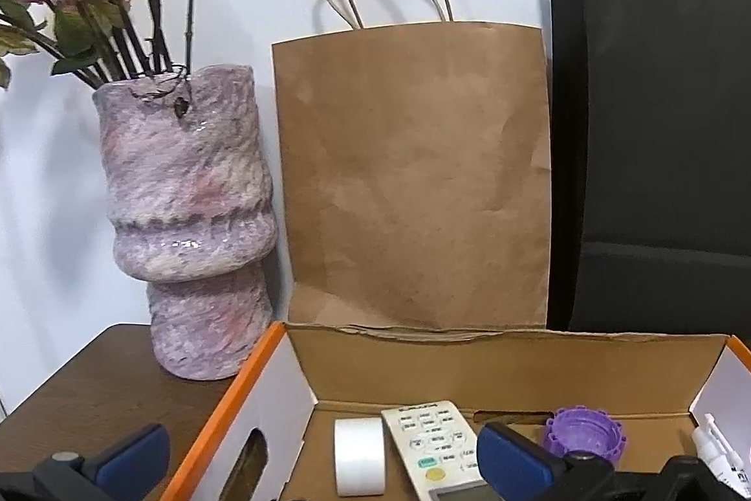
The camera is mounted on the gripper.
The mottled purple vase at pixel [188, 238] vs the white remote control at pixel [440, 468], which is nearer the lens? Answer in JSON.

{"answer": "white remote control"}

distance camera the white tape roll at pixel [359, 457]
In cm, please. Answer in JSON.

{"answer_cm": 24.7}

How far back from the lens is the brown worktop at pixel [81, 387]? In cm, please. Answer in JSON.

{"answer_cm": 38.8}

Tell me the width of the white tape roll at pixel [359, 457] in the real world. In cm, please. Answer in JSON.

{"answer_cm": 2.7}

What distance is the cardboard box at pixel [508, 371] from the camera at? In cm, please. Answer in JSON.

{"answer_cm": 30.4}

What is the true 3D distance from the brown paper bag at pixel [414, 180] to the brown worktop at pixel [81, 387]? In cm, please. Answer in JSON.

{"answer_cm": 32.8}

